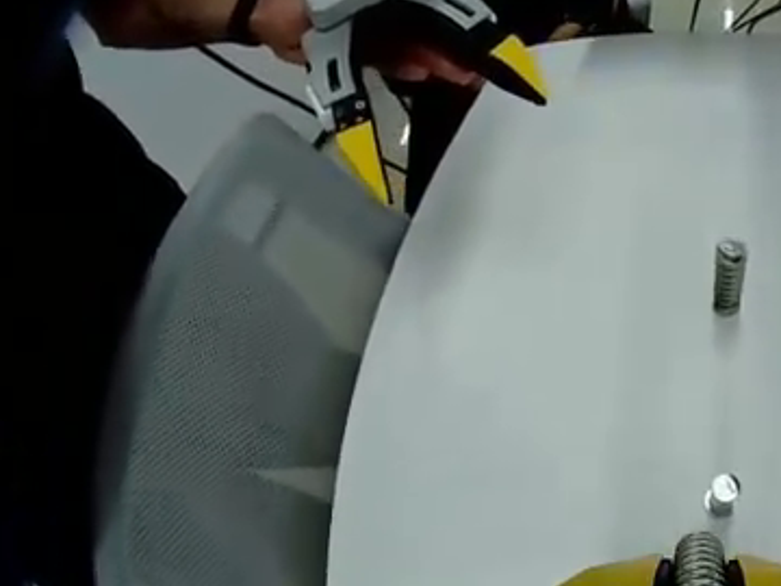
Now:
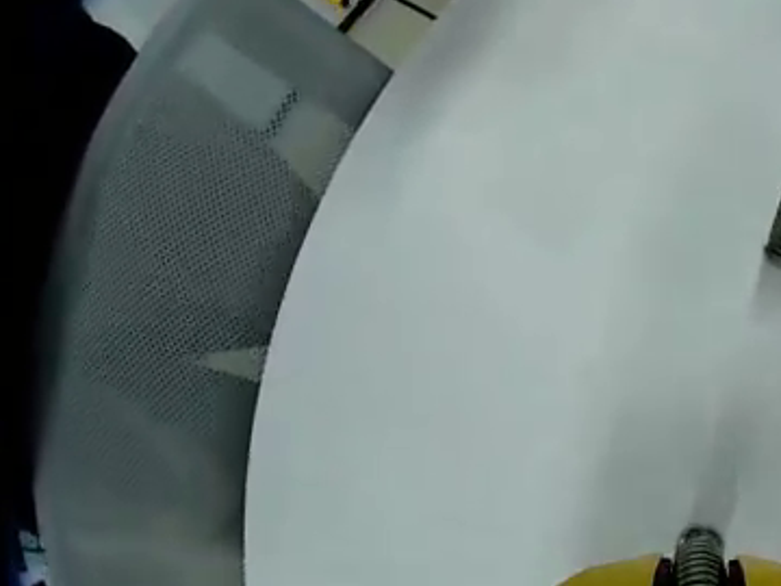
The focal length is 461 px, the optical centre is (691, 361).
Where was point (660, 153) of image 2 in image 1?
[632, 261]
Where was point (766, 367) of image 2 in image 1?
[733, 380]
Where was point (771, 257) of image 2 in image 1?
[717, 310]
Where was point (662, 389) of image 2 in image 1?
[669, 408]
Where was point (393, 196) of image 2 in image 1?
[440, 319]
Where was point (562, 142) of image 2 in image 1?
[563, 264]
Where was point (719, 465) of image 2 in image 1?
[717, 448]
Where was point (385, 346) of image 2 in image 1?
[458, 424]
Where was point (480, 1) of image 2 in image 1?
[464, 165]
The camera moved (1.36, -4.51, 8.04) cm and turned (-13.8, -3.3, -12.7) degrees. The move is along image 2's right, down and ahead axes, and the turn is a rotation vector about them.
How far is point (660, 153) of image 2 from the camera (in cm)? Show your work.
In image 1: (632, 261)
Lens distortion: too large to triangulate
Estimated depth ≈ 18.1 cm
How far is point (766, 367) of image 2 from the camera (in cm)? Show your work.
In image 1: (733, 380)
Lens distortion: small
Without the rotation = (733, 380) rotated by (13.8, 3.3, 12.7) degrees = (768, 280)
Disparity in y = 280 - 367 = -87 px
Pixels from centre = 280 - 361 = -81 px
Depth = (focal length · move down - pixels from centre · move ahead) / disparity = (461 · (-4.51) - (-81) · 8.04) / (-87) = (-2079.11 - (-651.24)) / (-87) = -1427.87 / (-87) = 16.4 cm
